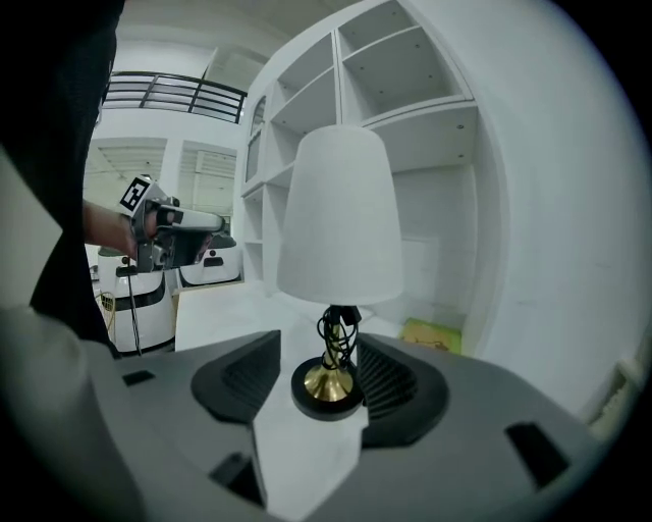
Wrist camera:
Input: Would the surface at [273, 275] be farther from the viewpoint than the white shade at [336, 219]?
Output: Yes
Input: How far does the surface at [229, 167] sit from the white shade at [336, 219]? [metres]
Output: Approx. 3.235 m
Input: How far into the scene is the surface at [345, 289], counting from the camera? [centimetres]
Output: Approx. 12.1 cm
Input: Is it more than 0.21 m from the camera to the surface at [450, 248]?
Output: Yes
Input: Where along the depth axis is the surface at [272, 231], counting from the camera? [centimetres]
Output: Approx. 64.1 cm
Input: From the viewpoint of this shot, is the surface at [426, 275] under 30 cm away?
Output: No
